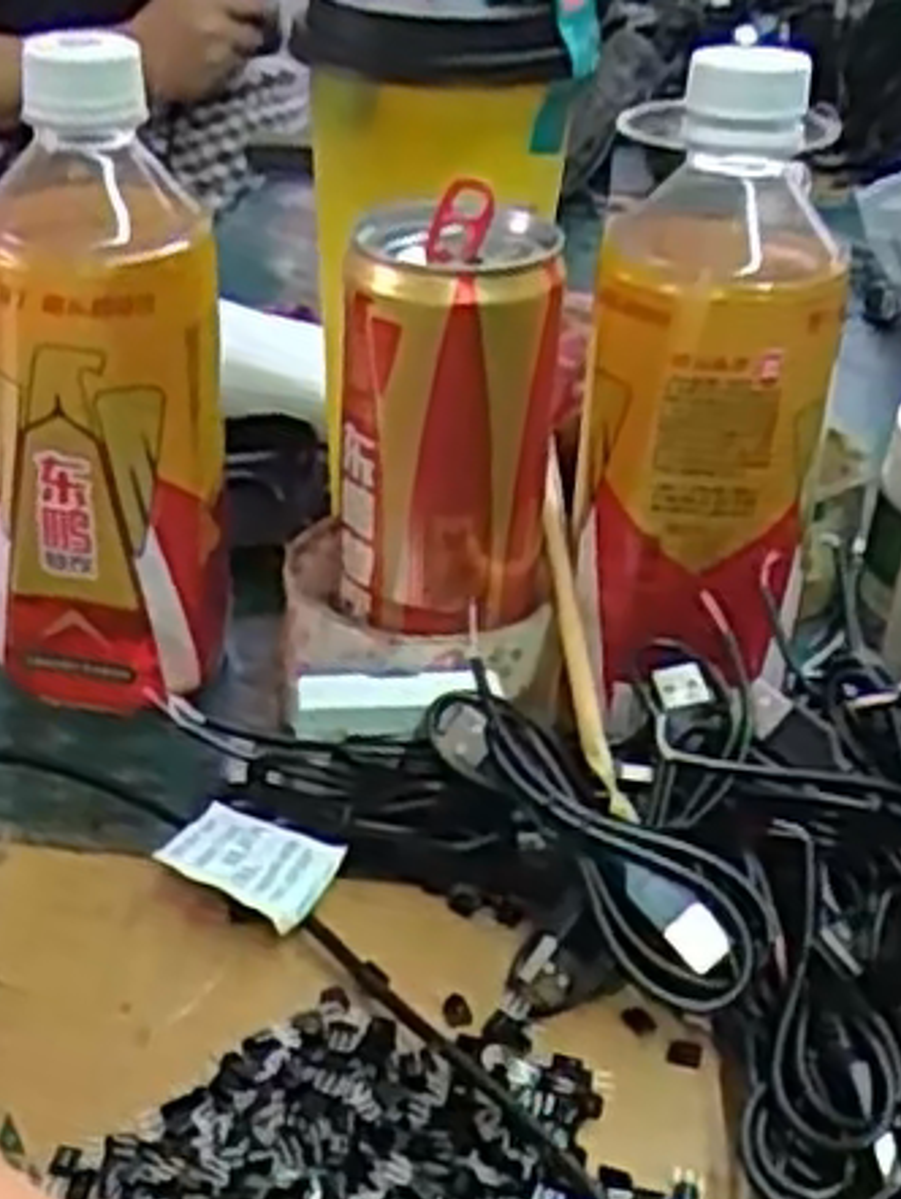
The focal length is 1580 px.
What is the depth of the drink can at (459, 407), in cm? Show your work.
Edge pixels: (459, 178), (428, 636)
Actual size ~ 12.4 cm
Size in pixels = sqrt((459 - 428)**2 + (636 - 178)**2) = 459 px
Distance = focal length * actual size / size in pixels = 1580 * 12.4 / 459 = 42.7 cm
